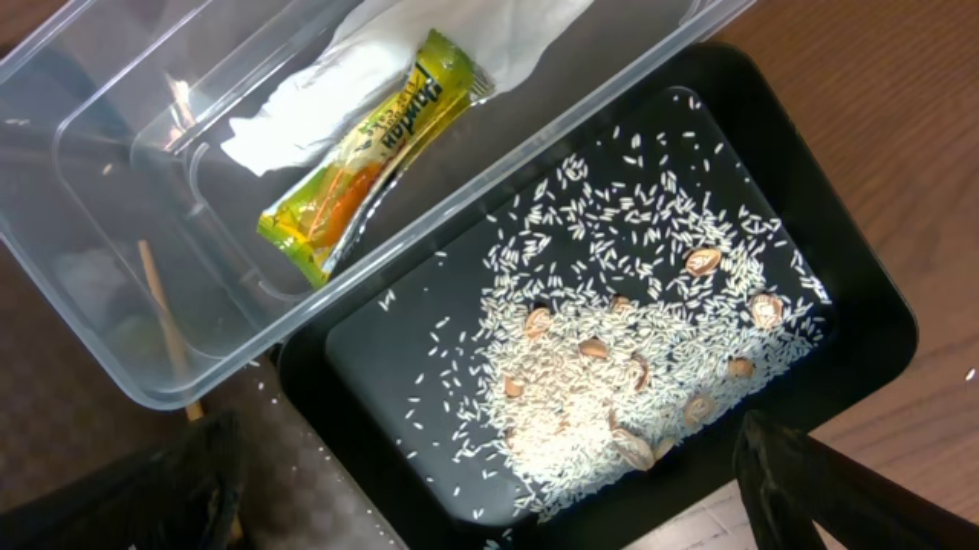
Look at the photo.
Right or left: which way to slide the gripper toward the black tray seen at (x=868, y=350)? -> Right
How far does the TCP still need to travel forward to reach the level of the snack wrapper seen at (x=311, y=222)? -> 16.6 centimeters
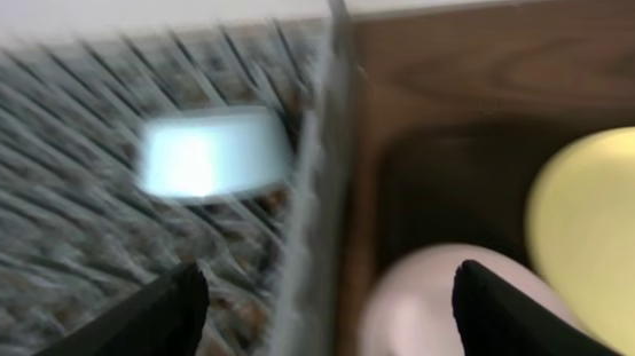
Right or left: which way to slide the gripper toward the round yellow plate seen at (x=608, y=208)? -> Right
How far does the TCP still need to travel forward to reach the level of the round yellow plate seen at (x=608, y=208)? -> 15.6 centimeters
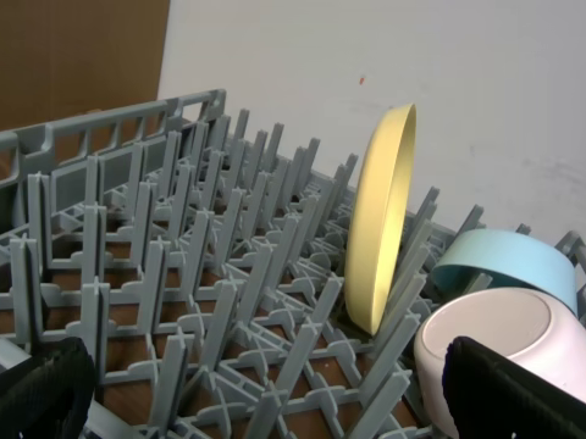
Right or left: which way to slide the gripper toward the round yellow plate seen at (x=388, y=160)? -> Right
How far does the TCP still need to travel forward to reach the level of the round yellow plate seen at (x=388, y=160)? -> 16.8 centimeters
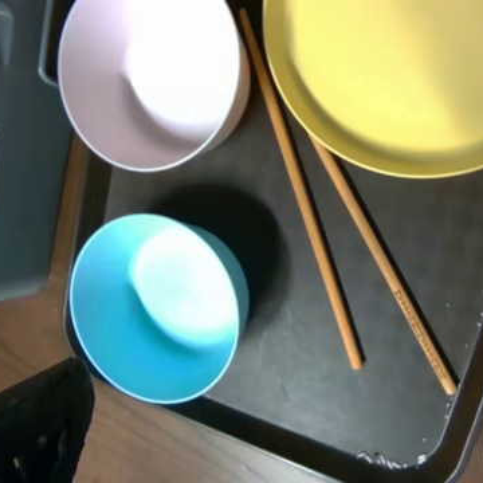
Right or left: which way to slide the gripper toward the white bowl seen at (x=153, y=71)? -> Left
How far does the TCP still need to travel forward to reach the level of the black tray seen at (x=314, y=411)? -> 15.0 centimeters
